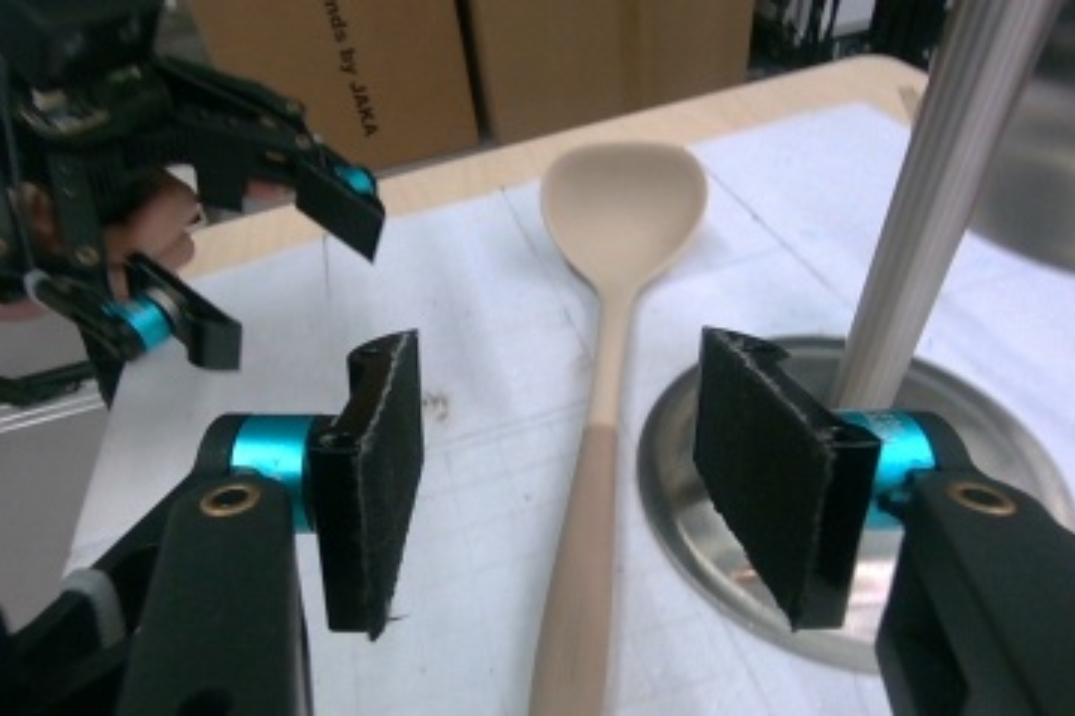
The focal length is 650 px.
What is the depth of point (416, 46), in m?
1.695
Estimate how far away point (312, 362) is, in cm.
34.6
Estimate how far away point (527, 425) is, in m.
0.291
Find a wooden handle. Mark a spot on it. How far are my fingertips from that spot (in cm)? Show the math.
Where the fingertips would meet: at (544, 393), depth ~ 11.2 cm
Wooden handle: at (568, 672), depth ~ 19.8 cm
Ahead = object depth - fingertip depth = 19.8 - 11.2 = 8.6 cm
Right of the fingertips ~ 1.4 cm
Down from the fingertips ~ 9.1 cm
Straight-line distance = sqrt(ahead**2 + right**2 + down**2) = sqrt(8.6**2 + 1.4**2 + 9.1**2) = 12.6 cm
